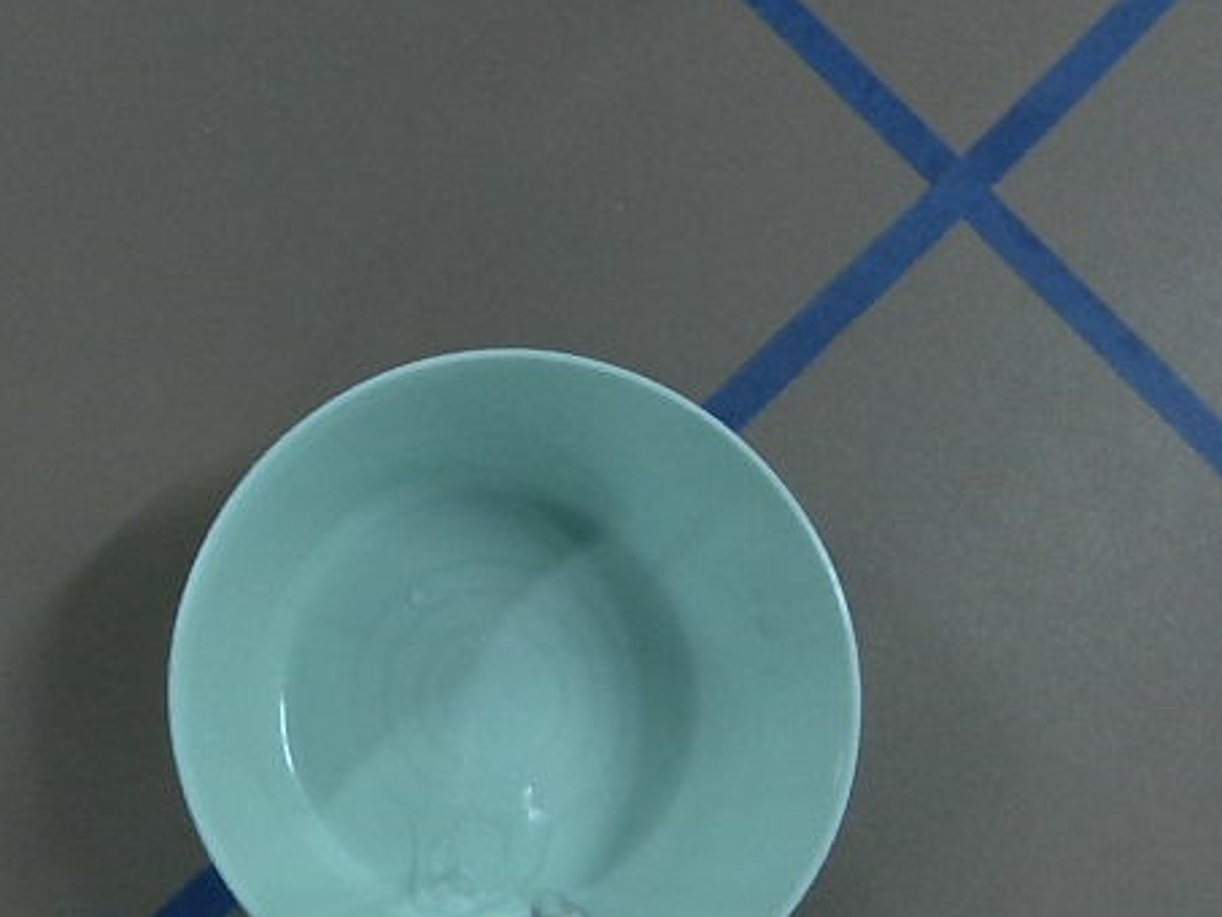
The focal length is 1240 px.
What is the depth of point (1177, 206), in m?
0.288
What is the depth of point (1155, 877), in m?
0.266
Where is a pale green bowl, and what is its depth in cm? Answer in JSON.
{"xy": [516, 645], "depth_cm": 25.2}
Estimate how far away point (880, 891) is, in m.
0.261
